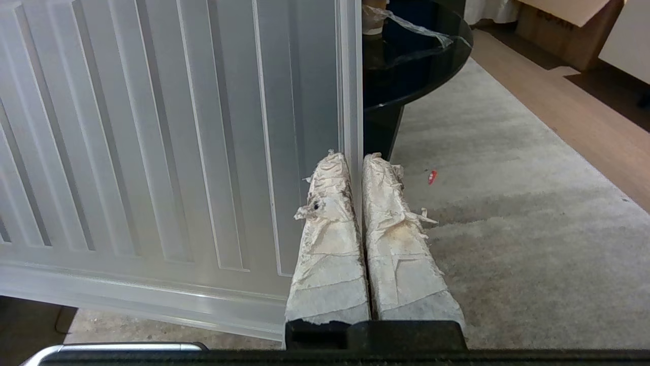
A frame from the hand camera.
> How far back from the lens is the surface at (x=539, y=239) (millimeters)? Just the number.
860
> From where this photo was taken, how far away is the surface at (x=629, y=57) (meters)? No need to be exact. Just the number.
1.24
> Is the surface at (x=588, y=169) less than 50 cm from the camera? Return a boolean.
False
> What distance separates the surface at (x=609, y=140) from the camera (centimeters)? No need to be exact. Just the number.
114
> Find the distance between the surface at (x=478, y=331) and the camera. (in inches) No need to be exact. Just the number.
28
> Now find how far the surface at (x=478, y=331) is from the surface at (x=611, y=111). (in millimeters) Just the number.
1135
